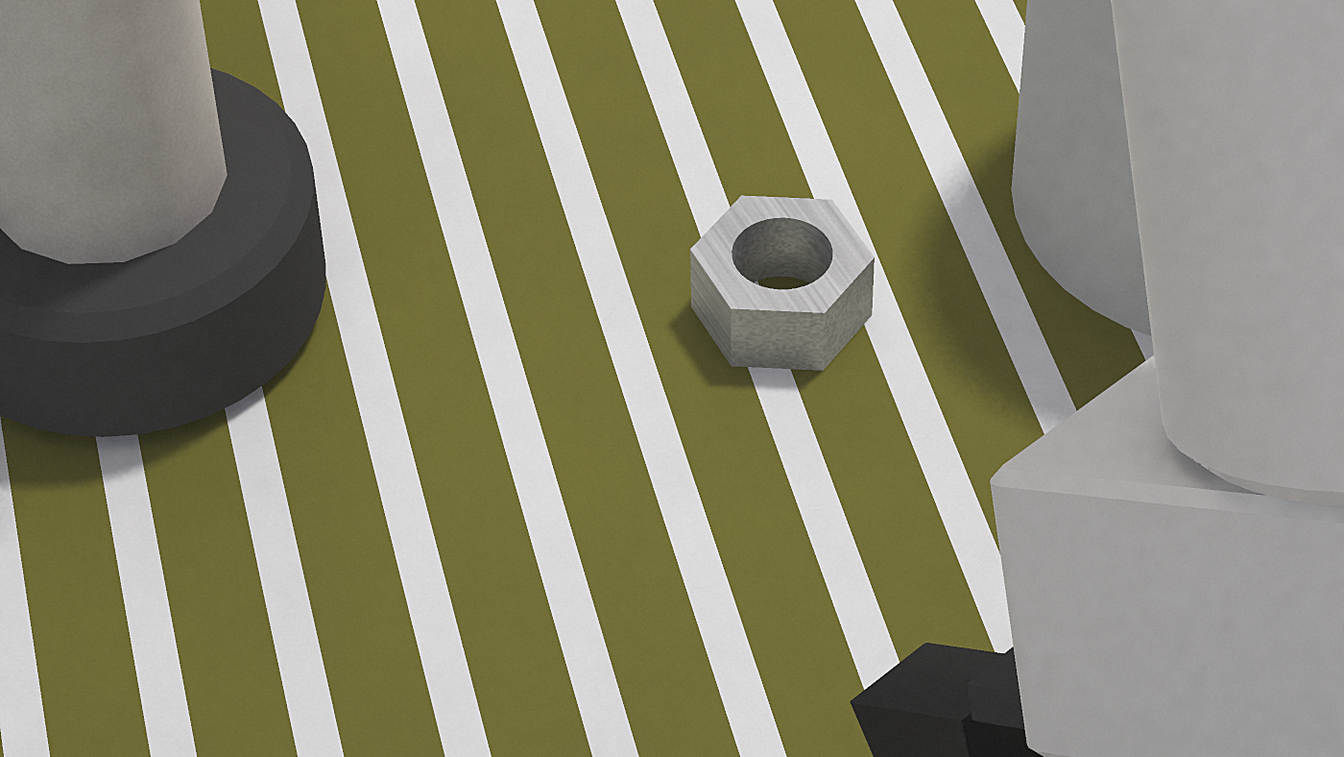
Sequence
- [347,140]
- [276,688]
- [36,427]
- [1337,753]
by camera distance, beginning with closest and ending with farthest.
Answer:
[1337,753] → [276,688] → [36,427] → [347,140]

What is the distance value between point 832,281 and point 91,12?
0.516 ft

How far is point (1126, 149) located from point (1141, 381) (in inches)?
9.34

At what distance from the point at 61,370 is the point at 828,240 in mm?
154

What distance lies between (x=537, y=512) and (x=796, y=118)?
0.403ft

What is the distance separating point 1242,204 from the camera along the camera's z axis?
0.346 meters

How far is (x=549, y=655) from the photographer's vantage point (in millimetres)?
611

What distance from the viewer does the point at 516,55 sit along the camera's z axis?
0.725m

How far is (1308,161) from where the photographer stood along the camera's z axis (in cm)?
34.0

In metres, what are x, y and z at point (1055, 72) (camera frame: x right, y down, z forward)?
(0.075, -0.060, 0.641)

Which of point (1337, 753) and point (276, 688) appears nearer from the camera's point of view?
point (1337, 753)

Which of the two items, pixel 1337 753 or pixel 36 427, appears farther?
pixel 36 427

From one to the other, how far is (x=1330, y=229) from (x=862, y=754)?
0.269m

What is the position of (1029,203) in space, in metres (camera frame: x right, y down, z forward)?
(0.074, -0.036, 0.674)

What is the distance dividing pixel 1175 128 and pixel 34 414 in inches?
13.57

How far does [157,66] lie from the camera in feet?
1.990

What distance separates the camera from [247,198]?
0.645 m

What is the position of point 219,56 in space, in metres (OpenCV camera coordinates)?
(-0.100, -0.071, 0.726)

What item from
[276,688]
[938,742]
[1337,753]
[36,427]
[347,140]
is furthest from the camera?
[347,140]

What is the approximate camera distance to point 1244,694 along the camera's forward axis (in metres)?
0.371

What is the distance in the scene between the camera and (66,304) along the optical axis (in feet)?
2.054

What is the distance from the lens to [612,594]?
0.621m
